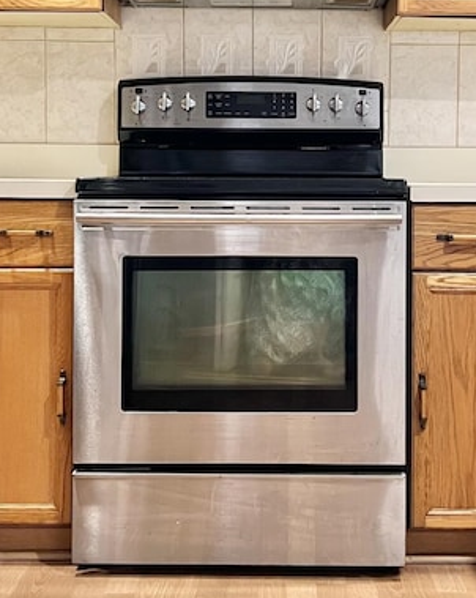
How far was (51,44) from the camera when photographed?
3.09 meters

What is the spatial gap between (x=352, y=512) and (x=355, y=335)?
0.40m

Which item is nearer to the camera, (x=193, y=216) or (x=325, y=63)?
(x=193, y=216)

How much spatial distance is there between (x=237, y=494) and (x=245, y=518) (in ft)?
0.18

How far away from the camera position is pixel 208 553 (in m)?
2.62

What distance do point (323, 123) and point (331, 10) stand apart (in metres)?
0.34

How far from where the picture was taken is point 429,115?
10.1ft

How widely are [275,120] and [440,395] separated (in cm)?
84

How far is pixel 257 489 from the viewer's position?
8.59 ft

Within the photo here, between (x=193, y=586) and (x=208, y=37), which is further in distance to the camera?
(x=208, y=37)

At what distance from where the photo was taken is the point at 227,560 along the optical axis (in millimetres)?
2614

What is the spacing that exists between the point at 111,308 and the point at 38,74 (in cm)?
84

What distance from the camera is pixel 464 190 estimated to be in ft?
8.47

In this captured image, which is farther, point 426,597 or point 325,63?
point 325,63

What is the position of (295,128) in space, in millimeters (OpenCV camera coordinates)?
(151, -446, 2961)

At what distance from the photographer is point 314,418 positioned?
261 centimetres

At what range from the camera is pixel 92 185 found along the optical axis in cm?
258

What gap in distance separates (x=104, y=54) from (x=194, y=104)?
1.05 ft

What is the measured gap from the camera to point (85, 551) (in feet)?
8.65

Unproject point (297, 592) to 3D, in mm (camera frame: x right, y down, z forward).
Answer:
(128, 629, 2498)

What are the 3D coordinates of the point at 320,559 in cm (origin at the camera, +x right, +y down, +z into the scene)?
(19, 58, 261)
